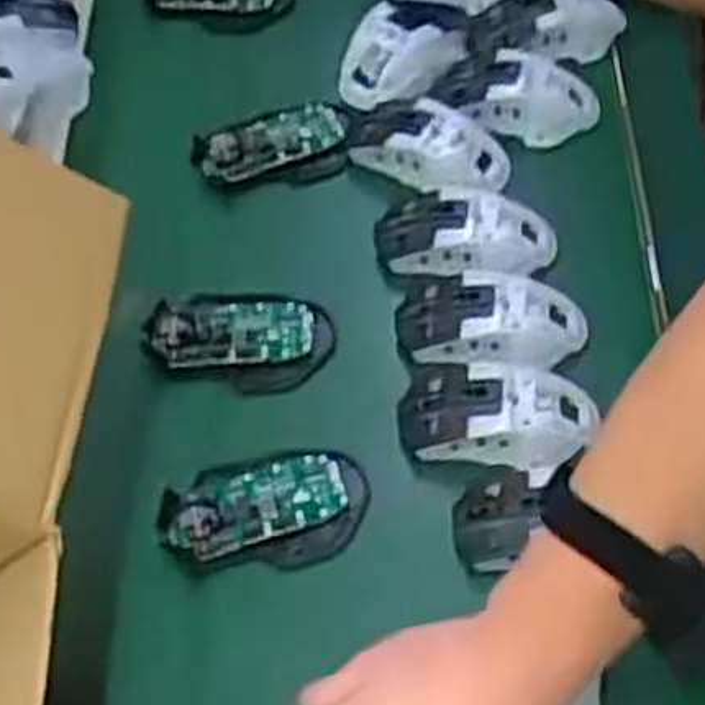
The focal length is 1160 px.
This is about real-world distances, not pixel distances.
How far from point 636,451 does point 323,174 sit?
1.391 feet

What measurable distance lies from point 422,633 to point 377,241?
0.305 meters

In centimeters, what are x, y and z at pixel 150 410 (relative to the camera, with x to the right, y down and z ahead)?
(-12.7, 3.8, 76.0)

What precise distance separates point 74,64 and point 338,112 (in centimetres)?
20.5

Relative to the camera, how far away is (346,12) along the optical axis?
1.073 meters

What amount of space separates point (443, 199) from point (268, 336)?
144 mm

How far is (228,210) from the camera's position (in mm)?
823

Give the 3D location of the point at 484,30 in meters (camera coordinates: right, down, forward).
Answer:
(0.098, -0.233, 0.863)

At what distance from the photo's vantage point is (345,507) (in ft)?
2.162

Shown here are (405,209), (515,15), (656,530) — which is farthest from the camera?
(515,15)

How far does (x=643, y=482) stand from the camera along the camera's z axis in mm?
455

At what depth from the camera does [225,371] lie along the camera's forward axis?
71.9 centimetres

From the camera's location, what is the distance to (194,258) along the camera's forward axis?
0.804 meters

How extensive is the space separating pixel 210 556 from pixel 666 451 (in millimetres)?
295

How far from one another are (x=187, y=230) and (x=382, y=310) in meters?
0.142

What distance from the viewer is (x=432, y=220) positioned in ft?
2.420

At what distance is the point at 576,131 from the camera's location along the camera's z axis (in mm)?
821

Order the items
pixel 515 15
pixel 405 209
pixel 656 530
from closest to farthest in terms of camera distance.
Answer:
1. pixel 656 530
2. pixel 405 209
3. pixel 515 15

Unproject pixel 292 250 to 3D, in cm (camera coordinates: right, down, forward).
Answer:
(-3.9, -6.8, 80.9)

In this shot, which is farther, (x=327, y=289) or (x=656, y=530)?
(x=327, y=289)

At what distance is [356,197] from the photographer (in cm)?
80.8

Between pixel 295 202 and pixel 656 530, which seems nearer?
pixel 656 530
